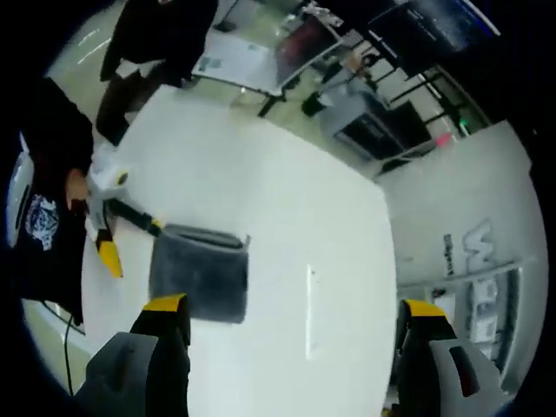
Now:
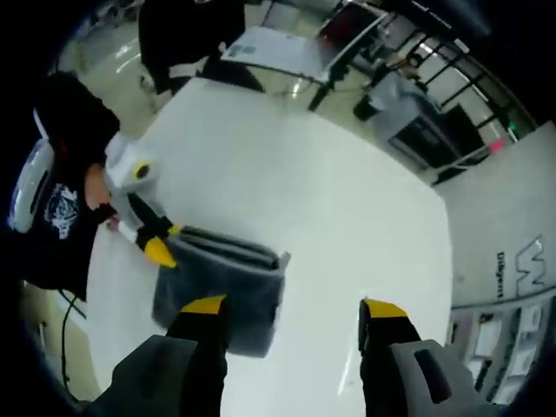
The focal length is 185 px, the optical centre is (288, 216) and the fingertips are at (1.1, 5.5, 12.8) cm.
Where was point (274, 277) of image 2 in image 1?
[241, 254]
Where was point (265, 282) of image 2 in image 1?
[235, 259]
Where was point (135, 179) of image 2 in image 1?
[117, 185]
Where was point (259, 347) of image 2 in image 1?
[236, 314]
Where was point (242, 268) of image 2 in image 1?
[217, 249]
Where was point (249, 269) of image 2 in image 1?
[222, 250]
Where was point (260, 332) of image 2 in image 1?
[237, 297]
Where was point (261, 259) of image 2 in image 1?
[228, 242]
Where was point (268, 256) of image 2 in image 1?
[233, 240]
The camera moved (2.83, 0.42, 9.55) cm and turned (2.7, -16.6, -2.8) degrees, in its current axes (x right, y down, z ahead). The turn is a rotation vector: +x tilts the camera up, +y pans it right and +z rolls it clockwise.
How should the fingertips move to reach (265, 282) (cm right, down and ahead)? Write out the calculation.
In image 1: (235, 259)
Lens distortion: small
With the camera's turn undone = (235, 259) rotated by (-2.7, 16.6, 2.8) degrees = (288, 265)
Parallax in x = 288 - 265 = 23 px
Pixels from centre = 288 - 288 = 0 px
Depth = (focal length * move right - pixels from centre * move ahead) / parallax = (185 * 2.83 - 0 * 9.55) / 23 = (523.55 - 0) / 23 = 523.55 / 23 = 22.8 cm
Right of the camera ~ -3.0 cm
Down from the camera ~ 8.6 cm
Offset = (right, down, depth) - fingertips = (-3.0, 8.6, 22.8) - (1.1, 5.5, 12.8) = (-4.1, 3.1, 10.0) cm
Would the fingertips close on that exact spot? no
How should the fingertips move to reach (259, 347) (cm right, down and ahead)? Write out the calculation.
In image 1: (236, 314)
Lens distortion: too large to triangulate
Estimated depth ~ 21.2 cm
Right of the camera ~ -4.2 cm
Down from the camera ~ 18.8 cm
Offset = (right, down, depth) - fingertips = (-4.2, 18.8, 21.2) - (1.1, 5.5, 12.8) = (-5.3, 13.3, 8.4) cm
Would the fingertips close on that exact spot? no
